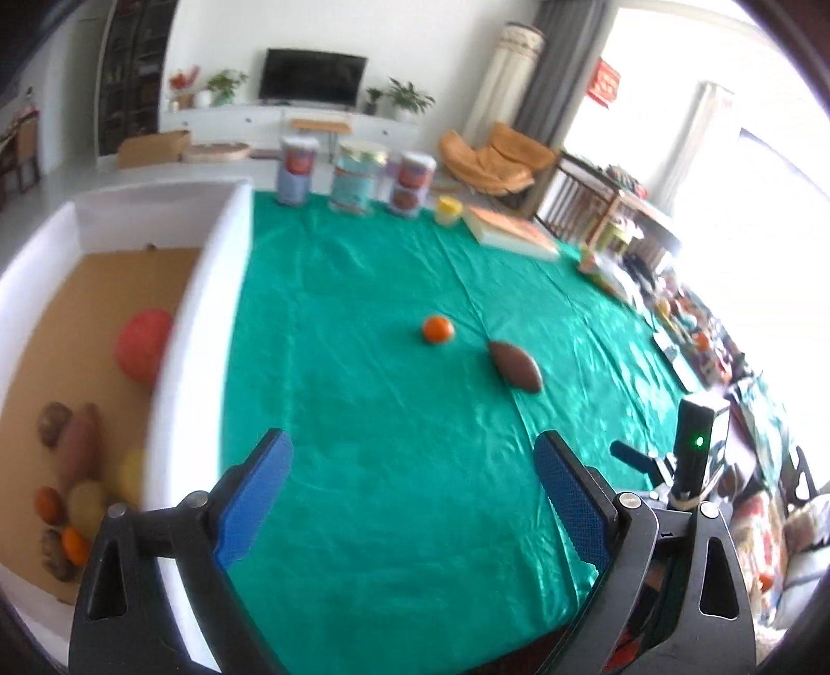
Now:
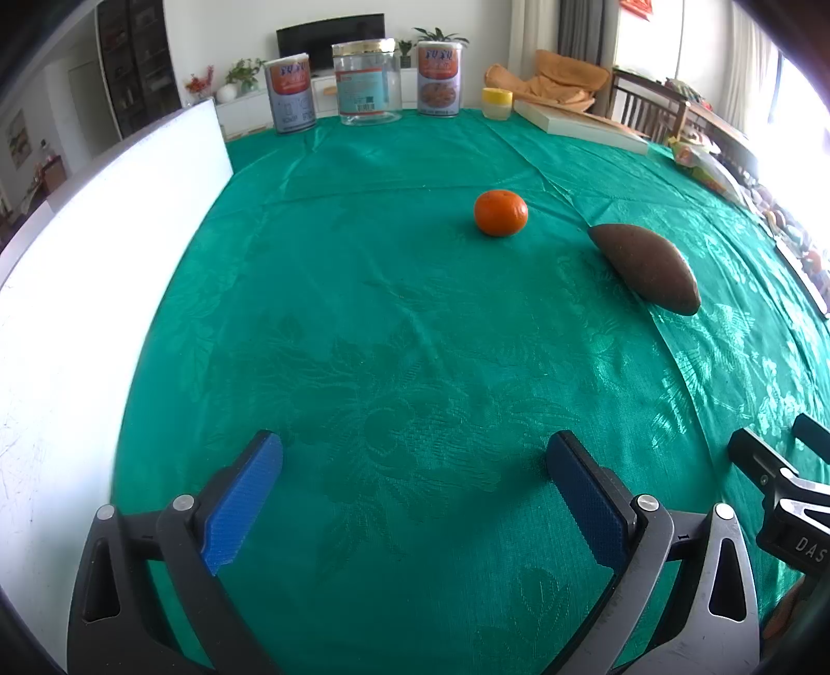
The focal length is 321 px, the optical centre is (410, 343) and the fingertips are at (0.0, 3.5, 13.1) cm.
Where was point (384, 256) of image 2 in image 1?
[375, 350]
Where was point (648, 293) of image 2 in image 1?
[512, 382]
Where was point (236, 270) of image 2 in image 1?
[288, 344]
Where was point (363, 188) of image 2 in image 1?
[355, 293]
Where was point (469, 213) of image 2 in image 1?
[419, 326]
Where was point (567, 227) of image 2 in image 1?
[474, 337]
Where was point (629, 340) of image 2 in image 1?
[496, 406]
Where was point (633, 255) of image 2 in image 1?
[508, 363]
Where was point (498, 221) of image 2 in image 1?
[436, 335]
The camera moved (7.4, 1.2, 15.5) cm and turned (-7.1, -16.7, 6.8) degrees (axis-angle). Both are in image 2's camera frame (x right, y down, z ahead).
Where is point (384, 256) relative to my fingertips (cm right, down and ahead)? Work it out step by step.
Match in image 1: (375, 350)
Lens distortion: small
With the camera's turn undone = (375, 350) rotated by (7.1, 16.7, -6.8) degrees = (468, 308)
Parallax in x = 468 - 384 = 84 px
Pixels from centre = 468 - 410 = 58 px
Depth = (focal length · move right - pixels from centre · move ahead) / parallax = (321 · 7.4 - 58 · 15.5) / 84 = (2375.4 - 899) / 84 = 1476.4 / 84 = 17.6 cm
Right of the camera = (x - centre x) · depth / focal length = (384 - 410) · 17.6 / 321 = -1.4 cm
Down from the camera = (y - centre y) · depth / focal length = (256 - 343) · 17.6 / 321 = -4.8 cm
From the fingertips = (right, down, depth) - fingertips = (-1.4, -4.8, 17.6) - (0.0, 3.5, 13.1) = (-1.4, -8.3, 4.5) cm
Is that point where the fingertips would close? no
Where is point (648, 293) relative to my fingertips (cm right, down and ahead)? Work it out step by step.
Match in image 1: (512, 382)
Lens distortion: too large to triangulate
Depth ≈ 14.7 cm
Right of the camera ≈ 13.8 cm
Down from the camera ≈ -2.9 cm
From the fingertips = (right, down, depth) - fingertips = (13.8, -2.9, 14.7) - (0.0, 3.5, 13.1) = (13.8, -6.4, 1.6) cm
Is that point where the fingertips would close? no
